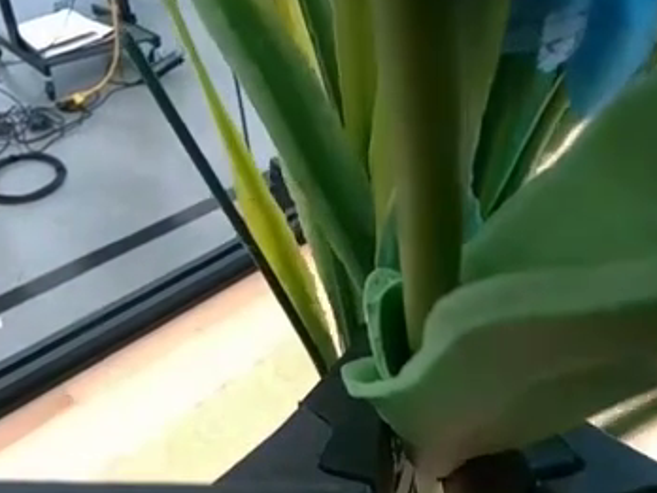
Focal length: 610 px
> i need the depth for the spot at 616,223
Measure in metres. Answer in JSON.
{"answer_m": 0.054}
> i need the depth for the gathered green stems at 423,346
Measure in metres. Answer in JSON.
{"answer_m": 0.072}
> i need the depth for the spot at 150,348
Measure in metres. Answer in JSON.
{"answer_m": 0.369}
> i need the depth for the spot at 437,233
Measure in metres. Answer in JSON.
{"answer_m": 0.068}
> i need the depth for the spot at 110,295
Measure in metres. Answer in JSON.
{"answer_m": 1.660}
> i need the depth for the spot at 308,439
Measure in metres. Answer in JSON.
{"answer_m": 0.066}
